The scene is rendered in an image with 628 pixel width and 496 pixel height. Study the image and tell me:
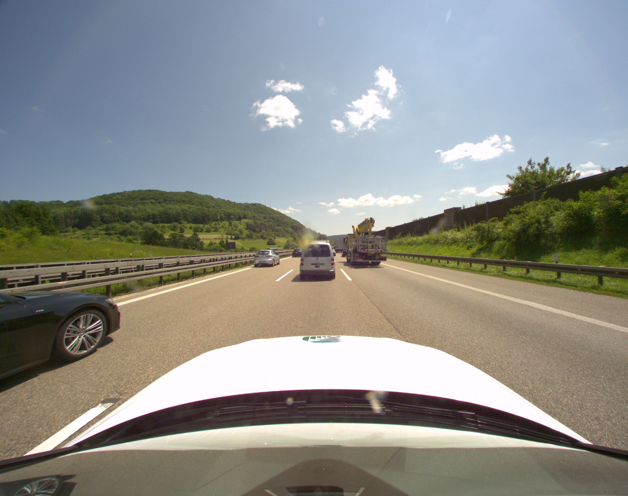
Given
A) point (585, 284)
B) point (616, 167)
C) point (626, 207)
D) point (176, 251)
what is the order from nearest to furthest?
point (585, 284)
point (626, 207)
point (616, 167)
point (176, 251)

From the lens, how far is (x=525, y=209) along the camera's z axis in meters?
14.6

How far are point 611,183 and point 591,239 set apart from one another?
9.05 ft

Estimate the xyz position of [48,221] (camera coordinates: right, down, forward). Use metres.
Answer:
(-61.89, -5.75, 53.94)

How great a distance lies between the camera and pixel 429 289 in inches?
318

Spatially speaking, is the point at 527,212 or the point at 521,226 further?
the point at 527,212

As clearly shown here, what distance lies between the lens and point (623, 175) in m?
10.9

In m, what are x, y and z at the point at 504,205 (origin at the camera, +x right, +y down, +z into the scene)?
(16.78, -3.63, 21.20)

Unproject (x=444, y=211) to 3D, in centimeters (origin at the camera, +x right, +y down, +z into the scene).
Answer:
(1630, -455, 3036)

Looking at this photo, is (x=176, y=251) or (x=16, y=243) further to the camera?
(x=176, y=251)

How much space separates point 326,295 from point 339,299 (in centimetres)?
75

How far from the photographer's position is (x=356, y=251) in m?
19.0

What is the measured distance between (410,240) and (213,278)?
31528 millimetres

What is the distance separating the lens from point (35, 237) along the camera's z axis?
91.2 ft

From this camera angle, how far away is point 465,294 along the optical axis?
23.9 feet

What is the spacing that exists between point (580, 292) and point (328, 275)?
28.5 ft

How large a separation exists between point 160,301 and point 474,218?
28.7 m

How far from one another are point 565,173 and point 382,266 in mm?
17444

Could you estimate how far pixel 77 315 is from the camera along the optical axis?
3.31 meters

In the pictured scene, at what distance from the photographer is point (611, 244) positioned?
1053 cm

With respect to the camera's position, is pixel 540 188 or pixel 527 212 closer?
pixel 527 212

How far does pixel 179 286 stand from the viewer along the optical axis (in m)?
10.00

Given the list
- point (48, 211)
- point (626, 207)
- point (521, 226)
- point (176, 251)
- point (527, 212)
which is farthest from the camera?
point (48, 211)
